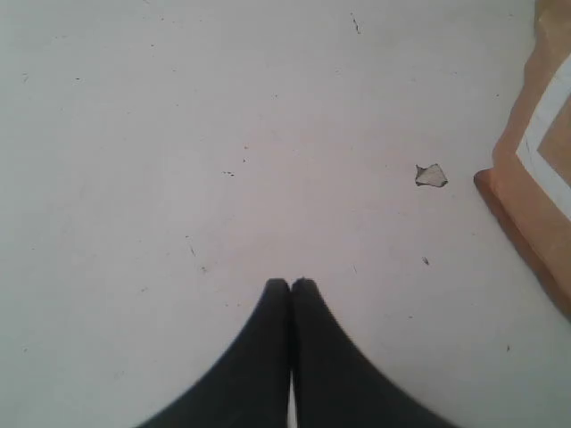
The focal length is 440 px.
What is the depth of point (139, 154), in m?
0.32
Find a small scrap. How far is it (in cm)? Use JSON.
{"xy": [431, 176], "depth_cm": 27.7}
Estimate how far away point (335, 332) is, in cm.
8.8
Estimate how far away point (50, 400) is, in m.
0.20
